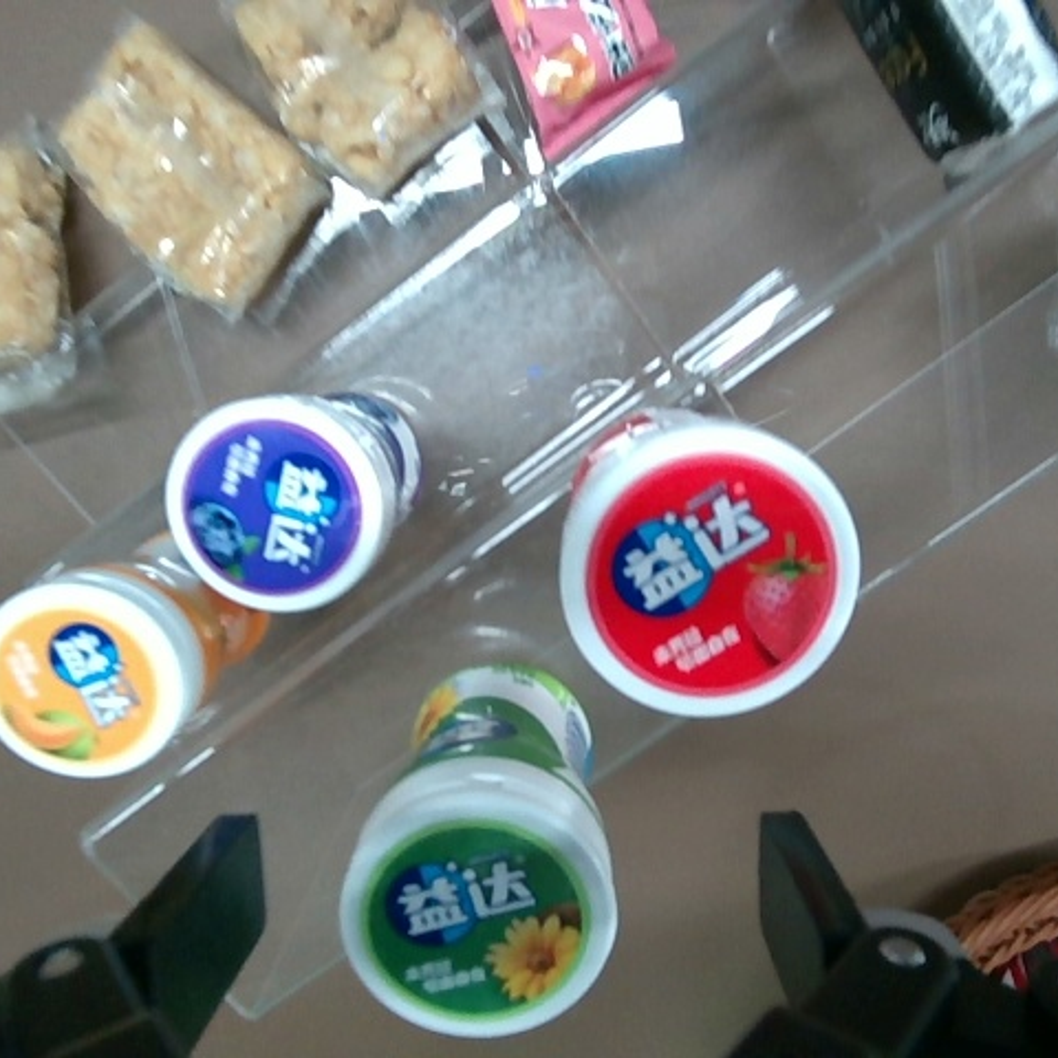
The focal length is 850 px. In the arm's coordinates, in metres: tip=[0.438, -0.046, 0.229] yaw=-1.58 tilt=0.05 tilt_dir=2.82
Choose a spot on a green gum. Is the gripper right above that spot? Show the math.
Green gum: pixel (481, 891)
Where the gripper would land: (523, 787)
Offset right in the picture ≈ -0.008 m
Offset up in the picture ≈ -0.019 m
Picture right, in the arm's axes = (cos(yaw), sin(yaw)) = (cos(-1.58), sin(-1.58)) = (-0.009, -1.000)
Picture up, in the arm's axes = (-sin(yaw), cos(yaw)) = (1.000, -0.009)
Move = offset right · picture right + offset up · picture up = -0.008 · (-0.009, -1.000) + (-0.019) · (1.000, -0.009) = (-0.019, 0.008) m
New position = tip + move = (0.438, -0.046) + (-0.019, 0.008) = (0.419, -0.038) m
Distance to move = √((-0.019)² + 0.008²) = 0.021 m
Lined up (within 0.02 m)? 0.021 ≥ 0.02, so no
